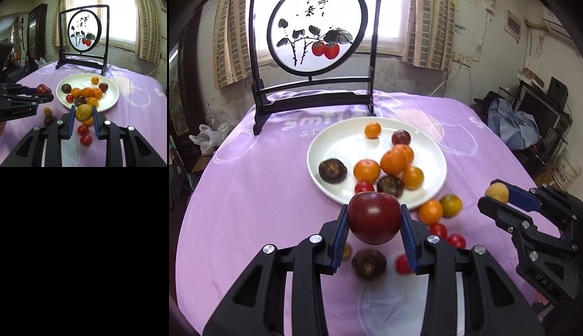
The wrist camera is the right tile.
Operator: For a two-finger grasp, how wide is the dark brown fruit at (333, 170)?
Robot: I'd say 4.5 cm.
Operator: For a two-finger grasp, how wide is the dark red apple at (375, 218)?
Robot: I'd say 3.5 cm.
Operator: Say which is nearer to the lens: the purple tablecloth at (246, 207) or the dark red apple at (375, 218).
Robot: The dark red apple is closer.
